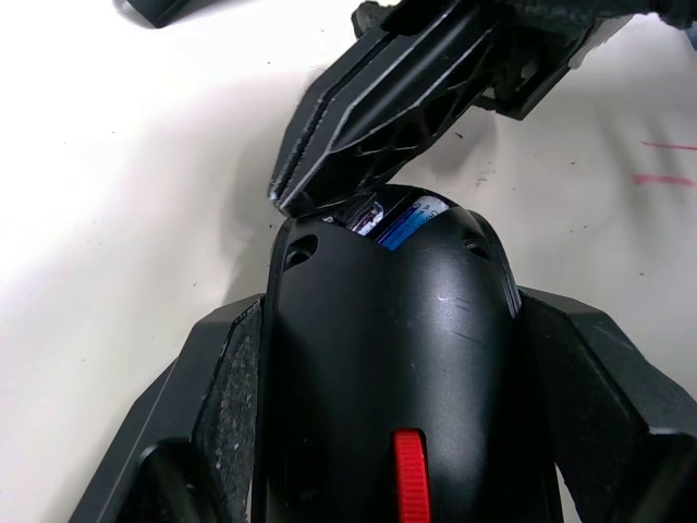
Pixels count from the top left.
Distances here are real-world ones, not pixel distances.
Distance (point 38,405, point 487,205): 13.9 cm.
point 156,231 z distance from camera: 13.4 cm.
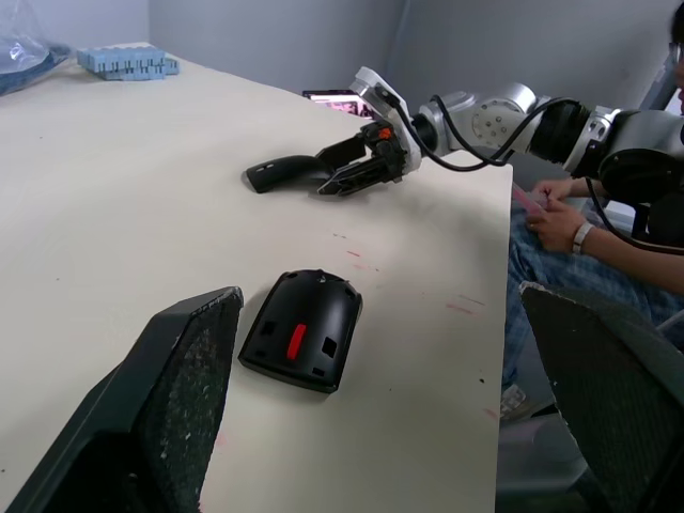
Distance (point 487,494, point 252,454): 11.5 cm.
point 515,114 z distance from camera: 40.8 cm.
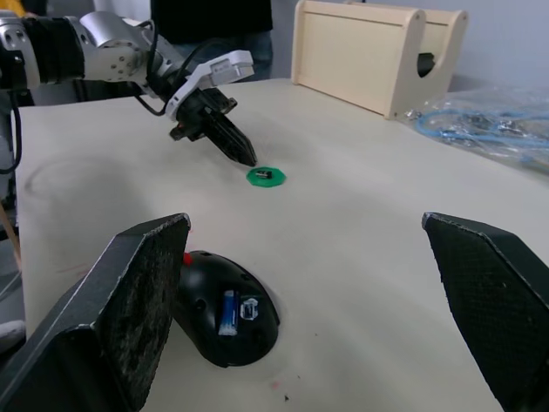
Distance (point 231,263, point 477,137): 45.3 cm.
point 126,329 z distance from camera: 6.3 cm.
